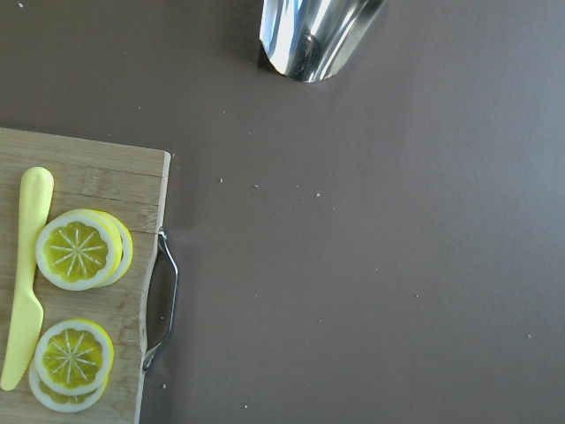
Prompt: What's the camera depth reading for pixel <352, 282>? Answer in a sentence.
Response: The camera is separated from pixel <352, 282> by 34.7 cm.

Prompt: So how far away from us is pixel <550, 116> in this picture? Answer in a sentence.
Response: From the lens, pixel <550, 116> is about 35.1 cm away.

Prompt: Give me the range from the camera to pixel <21, 397>. Answer in a sentence.
Response: Pixel <21, 397> appears at a camera distance of 31.8 cm.

Prompt: Please report the distance between the lens and pixel <538, 13>. Answer in a sentence.
Response: Seen from the camera, pixel <538, 13> lies at a depth of 34.6 cm.

Prompt: Depth to pixel <184, 280>, please. Answer in a sentence.
Response: In camera coordinates, pixel <184, 280> has a depth of 33.7 cm.

Prompt: Does pixel <375, 400> sit beyond the 19 cm mark from the camera?
Response: Yep.

Prompt: For the log: distance between pixel <21, 397> and pixel <292, 206>? Answer in a sentence.
Response: From pixel <21, 397> to pixel <292, 206> it is 26.2 cm.

Prompt: what is distance of pixel <292, 206> to the camera
Answer in a sentence.
Response: Along the camera's viewing axis, pixel <292, 206> is 34.0 cm out.

